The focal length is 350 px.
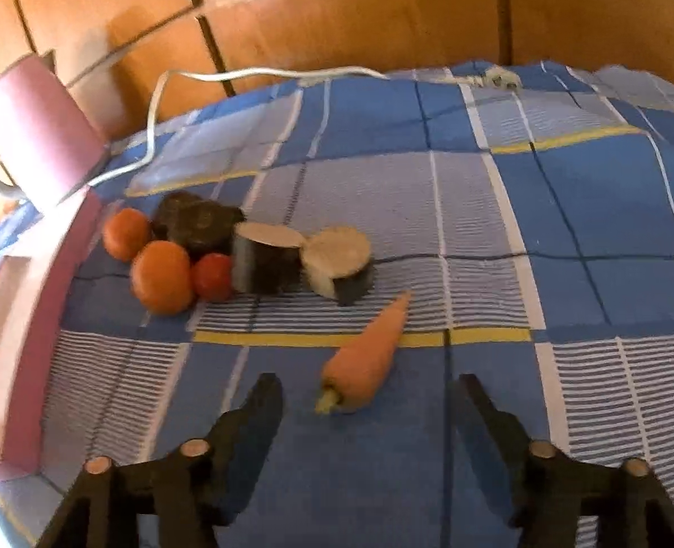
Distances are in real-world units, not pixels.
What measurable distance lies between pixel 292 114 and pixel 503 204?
0.238m

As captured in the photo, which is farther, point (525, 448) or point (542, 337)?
point (542, 337)

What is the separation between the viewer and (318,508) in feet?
0.331

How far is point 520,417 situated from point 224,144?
1.114 feet

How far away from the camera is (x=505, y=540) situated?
77 millimetres

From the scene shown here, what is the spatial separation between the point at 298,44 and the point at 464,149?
295 millimetres

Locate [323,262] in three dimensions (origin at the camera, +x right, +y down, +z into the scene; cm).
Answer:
(-0.6, -0.5, 15.2)

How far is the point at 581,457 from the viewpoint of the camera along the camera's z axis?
8.6 cm

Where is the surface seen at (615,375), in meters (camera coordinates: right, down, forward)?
(0.111, 0.040, 0.102)

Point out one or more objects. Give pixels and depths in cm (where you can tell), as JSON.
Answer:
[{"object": "pink tray", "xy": [18, 344]}, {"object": "blue checked cloth", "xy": [601, 231], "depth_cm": 15.2}, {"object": "orange carrot", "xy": [369, 350], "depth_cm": 12.5}, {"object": "red fruit", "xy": [211, 276], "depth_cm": 16.9}]

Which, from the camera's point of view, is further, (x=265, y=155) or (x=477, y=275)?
(x=265, y=155)

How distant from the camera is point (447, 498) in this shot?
94 millimetres

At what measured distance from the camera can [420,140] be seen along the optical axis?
0.245 m

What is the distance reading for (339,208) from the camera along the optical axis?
21.2cm

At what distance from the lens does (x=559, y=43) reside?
0.304 meters

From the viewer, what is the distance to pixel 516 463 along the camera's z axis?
0.060 metres

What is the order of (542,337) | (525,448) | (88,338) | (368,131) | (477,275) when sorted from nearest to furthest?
(525,448), (542,337), (477,275), (88,338), (368,131)

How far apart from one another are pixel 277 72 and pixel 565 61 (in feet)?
1.219
